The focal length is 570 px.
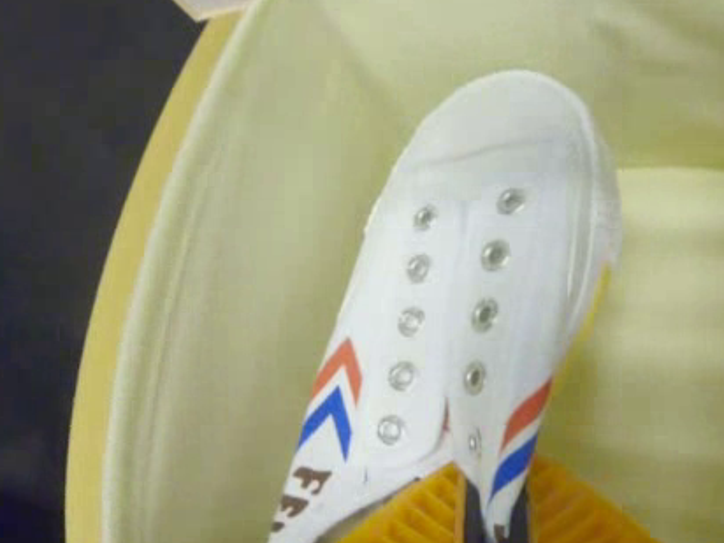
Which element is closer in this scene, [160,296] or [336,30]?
[160,296]

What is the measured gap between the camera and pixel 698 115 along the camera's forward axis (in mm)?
186

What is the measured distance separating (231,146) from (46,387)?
28.59 inches

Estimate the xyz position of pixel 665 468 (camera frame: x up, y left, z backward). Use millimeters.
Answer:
(-94, -115, -190)

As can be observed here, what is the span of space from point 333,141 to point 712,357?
0.585 feet

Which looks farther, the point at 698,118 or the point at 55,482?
the point at 55,482

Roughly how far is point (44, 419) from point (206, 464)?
724mm

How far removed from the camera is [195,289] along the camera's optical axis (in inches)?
5.90

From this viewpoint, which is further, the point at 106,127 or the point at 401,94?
the point at 106,127

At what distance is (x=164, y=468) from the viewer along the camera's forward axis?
0.445 ft

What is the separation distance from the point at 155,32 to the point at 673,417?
77.0 cm

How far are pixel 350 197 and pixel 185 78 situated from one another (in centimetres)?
29.9

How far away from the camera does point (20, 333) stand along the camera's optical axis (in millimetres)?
656

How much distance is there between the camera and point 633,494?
0.632 ft

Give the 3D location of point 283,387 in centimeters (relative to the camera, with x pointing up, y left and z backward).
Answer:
(-4.3, 2.7, -18.2)

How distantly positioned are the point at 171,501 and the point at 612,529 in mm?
110

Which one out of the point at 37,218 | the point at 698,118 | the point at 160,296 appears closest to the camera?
the point at 160,296

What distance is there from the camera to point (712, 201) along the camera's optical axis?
21.2 cm

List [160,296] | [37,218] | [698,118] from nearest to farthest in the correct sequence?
[160,296] → [698,118] → [37,218]

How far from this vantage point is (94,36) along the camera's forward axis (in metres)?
0.61

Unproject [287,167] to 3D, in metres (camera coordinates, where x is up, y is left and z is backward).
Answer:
(0.037, 0.025, -0.179)

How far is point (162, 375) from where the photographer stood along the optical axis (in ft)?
0.45

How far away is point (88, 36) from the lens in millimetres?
606
